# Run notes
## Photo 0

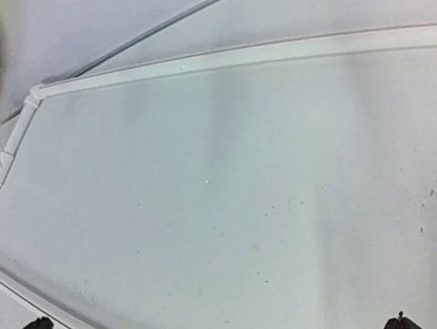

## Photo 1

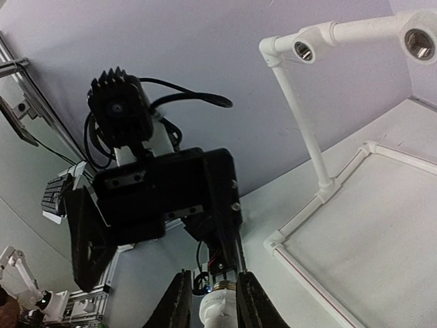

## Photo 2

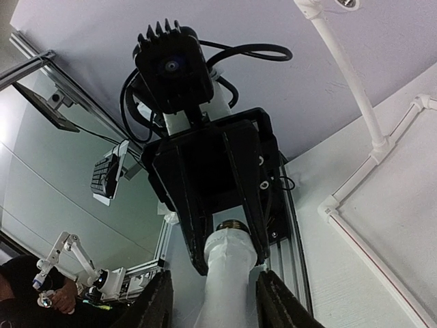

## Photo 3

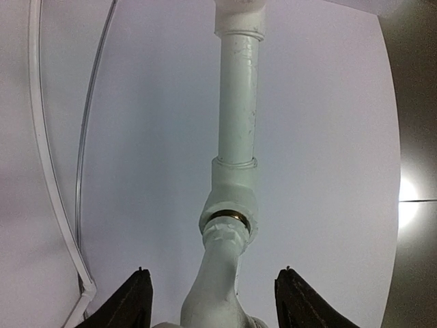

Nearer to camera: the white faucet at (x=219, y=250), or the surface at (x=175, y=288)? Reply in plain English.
From the camera's viewpoint, the closer of the white faucet at (x=219, y=250) and the surface at (x=175, y=288) is the white faucet at (x=219, y=250).

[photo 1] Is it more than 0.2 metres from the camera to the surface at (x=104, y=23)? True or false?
True.

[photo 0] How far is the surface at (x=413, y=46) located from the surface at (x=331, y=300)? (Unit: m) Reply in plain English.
The Euclidean distance from the surface at (x=413, y=46) to the surface at (x=331, y=300) measures 0.261 metres.

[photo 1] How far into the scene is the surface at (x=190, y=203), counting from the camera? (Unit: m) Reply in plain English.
The camera sees the surface at (x=190, y=203) at a depth of 0.191 metres.

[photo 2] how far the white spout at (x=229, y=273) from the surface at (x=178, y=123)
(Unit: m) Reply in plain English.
Measured point to point, the white spout at (x=229, y=273) and the surface at (x=178, y=123) are 0.112 metres apart.

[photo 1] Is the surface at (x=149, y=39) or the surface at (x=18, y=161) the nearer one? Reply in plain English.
The surface at (x=149, y=39) and the surface at (x=18, y=161) differ in depth, and the closer of them is the surface at (x=149, y=39).

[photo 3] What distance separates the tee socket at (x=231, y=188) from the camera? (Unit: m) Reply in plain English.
The camera sees the tee socket at (x=231, y=188) at a depth of 0.156 metres.

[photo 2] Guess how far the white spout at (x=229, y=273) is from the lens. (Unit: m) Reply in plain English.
The camera depth at the white spout at (x=229, y=273) is 0.095 metres.

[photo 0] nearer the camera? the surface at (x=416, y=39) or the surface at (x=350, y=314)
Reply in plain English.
Of the surface at (x=416, y=39) and the surface at (x=350, y=314), nearest the camera position is the surface at (x=350, y=314).

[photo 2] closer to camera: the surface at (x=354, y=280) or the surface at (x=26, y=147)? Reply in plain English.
Comparing the surface at (x=354, y=280) with the surface at (x=26, y=147), the nearer to the camera is the surface at (x=354, y=280).

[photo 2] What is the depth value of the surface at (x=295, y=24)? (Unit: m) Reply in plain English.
The distance between the lens and the surface at (x=295, y=24) is 0.477 metres.

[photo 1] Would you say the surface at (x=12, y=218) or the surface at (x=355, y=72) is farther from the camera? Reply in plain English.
Of the surface at (x=12, y=218) and the surface at (x=355, y=72), the camera is farther from the surface at (x=12, y=218).

